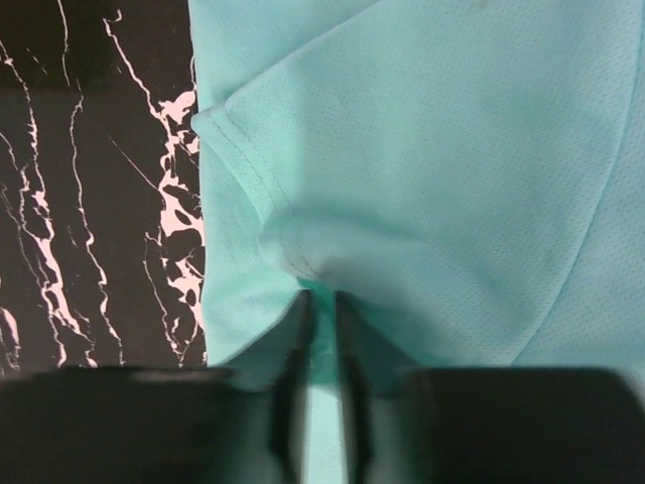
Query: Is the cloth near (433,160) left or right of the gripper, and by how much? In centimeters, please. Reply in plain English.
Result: With respect to the gripper tips, the lateral displacement of the cloth near (433,160) is 3.5 cm right.
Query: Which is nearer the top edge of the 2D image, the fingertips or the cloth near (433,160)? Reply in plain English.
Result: The cloth near (433,160) is closer to the top edge than the fingertips.
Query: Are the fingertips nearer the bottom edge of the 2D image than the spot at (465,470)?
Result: No.
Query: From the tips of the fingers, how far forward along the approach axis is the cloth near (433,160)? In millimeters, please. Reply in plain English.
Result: Along the gripper's pointing direction, the cloth near (433,160) lies ahead of the fingertips by 18 mm.
